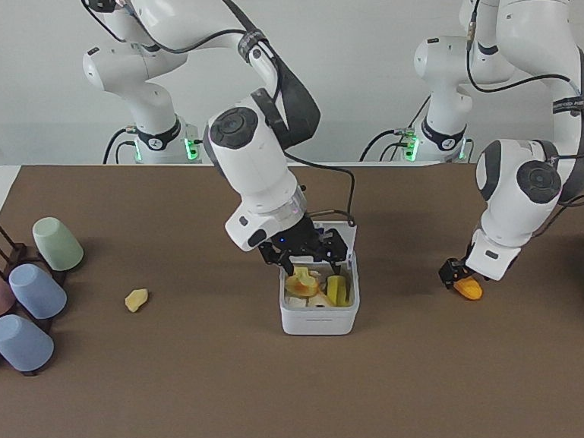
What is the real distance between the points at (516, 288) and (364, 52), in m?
1.059
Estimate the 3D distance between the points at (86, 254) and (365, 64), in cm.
119.4
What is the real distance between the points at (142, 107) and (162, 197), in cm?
24.0
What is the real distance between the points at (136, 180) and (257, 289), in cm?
46.9
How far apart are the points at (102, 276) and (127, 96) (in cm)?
45.1
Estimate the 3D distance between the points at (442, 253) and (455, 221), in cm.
10.8
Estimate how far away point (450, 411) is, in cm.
87.3
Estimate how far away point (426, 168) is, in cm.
124.8
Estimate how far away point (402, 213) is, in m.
1.155
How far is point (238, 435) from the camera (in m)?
0.837
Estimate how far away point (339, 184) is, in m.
1.210
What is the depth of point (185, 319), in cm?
97.0
